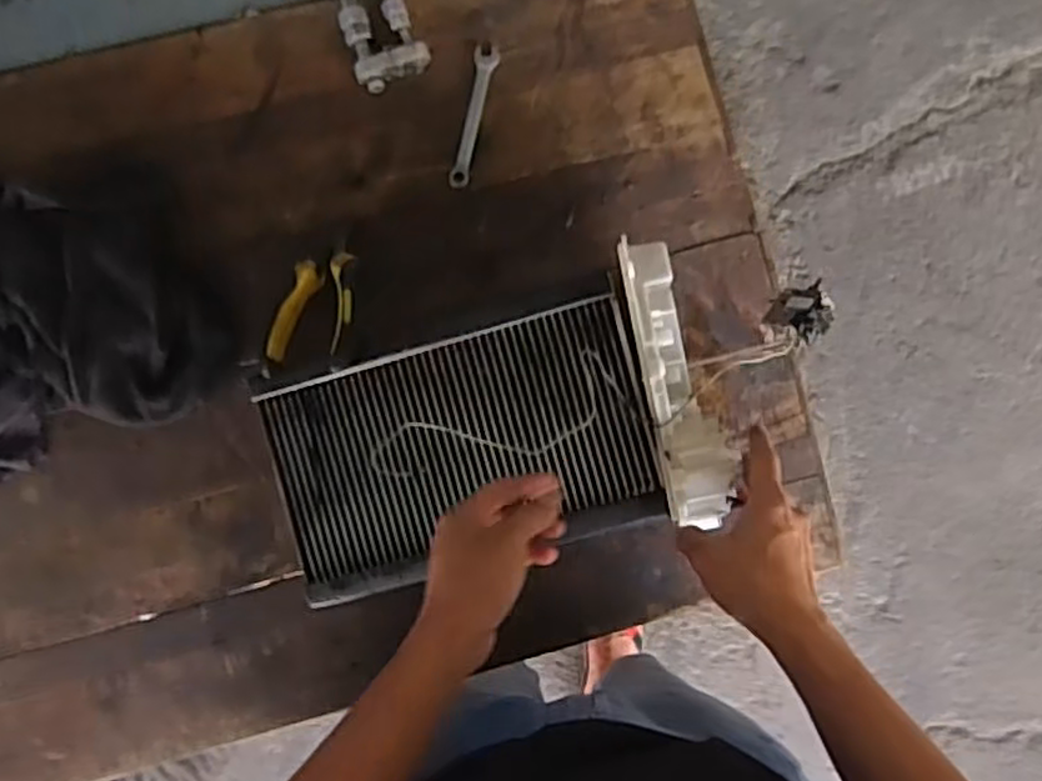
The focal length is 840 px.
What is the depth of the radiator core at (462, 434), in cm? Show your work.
Opposite edges: (279, 487), (691, 375)
Real span across the line of sight: about 33.2 cm
Span in pixels = sqrt((691 - 279)^2 + (487 - 375)^2) = 427 px
Depth = focal length * real span / span in pixels = 840 * 33.2 / 427 = 65.3 cm
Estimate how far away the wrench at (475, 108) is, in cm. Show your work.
Opposite edges: (490, 44), (460, 189)
Real span across the line of sight: about 13.1 cm
Span in pixels = sqrt((490 - 460)^2 + (189 - 44)^2) = 148 px
Depth = focal length * real span / span in pixels = 840 * 13.1 / 148 = 74.4 cm
